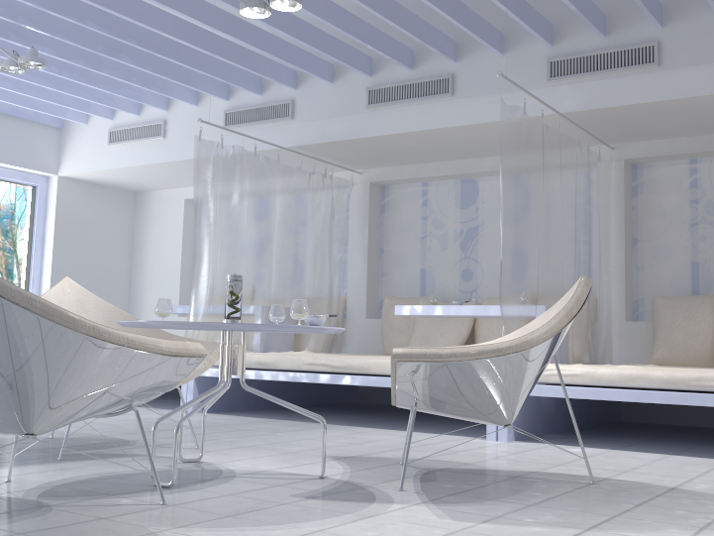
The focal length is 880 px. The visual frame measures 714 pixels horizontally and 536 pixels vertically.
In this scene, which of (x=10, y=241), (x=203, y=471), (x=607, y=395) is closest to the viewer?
(x=203, y=471)

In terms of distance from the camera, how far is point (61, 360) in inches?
88.3

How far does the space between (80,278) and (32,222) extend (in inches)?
27.9

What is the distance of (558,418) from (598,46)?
2.35 metres

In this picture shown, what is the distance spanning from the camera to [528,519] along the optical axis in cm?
251

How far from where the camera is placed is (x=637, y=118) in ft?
18.8

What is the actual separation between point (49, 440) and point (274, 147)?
3449 mm

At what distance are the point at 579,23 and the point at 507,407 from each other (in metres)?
3.44

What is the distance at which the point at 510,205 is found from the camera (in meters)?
4.80

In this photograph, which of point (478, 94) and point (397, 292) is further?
point (397, 292)

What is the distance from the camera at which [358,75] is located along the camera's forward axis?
258 inches

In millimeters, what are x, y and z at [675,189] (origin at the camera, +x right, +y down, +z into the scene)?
(2320, -570, 6383)

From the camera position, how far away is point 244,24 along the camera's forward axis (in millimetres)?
5800

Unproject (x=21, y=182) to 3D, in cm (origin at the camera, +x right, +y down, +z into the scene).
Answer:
(-315, -80, 820)

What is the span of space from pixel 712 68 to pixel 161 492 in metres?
4.14

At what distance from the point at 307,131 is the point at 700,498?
4.48 m

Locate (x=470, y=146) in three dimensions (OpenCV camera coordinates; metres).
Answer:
(0.86, -0.93, 6.64)

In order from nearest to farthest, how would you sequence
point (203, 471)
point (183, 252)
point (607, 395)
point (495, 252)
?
1. point (203, 471)
2. point (607, 395)
3. point (495, 252)
4. point (183, 252)

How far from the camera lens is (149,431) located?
4577mm

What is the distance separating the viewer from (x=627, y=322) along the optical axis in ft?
20.7

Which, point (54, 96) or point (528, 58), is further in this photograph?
point (54, 96)

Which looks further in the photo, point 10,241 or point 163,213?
point 10,241

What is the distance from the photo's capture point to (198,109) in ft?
24.4
